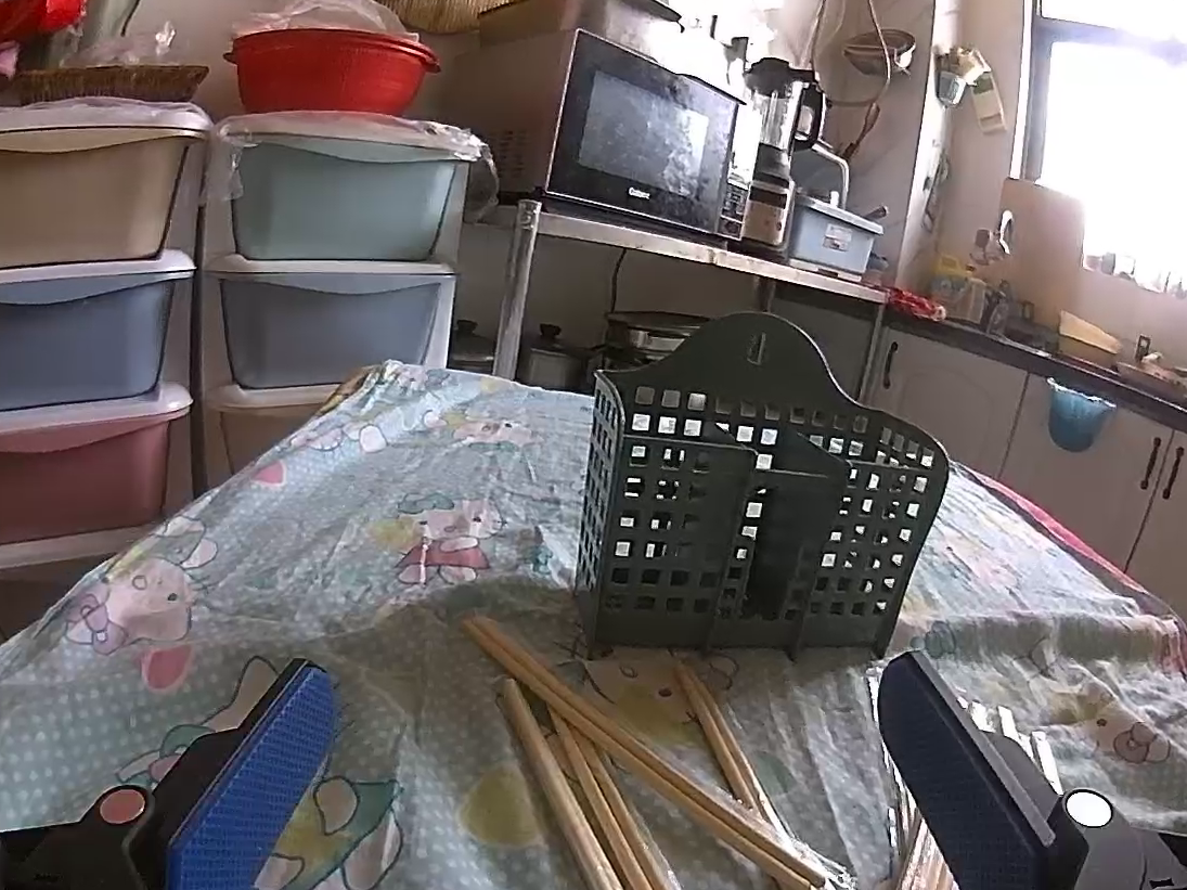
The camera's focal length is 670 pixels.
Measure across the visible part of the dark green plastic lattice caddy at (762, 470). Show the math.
Real size ≈ 17.3 cm
Edges: (761, 646), (763, 314)
Apparent size = √((763 − 761)² + (646 − 314)²) = 332 px
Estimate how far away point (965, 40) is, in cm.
163.5
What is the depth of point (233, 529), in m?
0.349
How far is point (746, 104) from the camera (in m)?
1.056
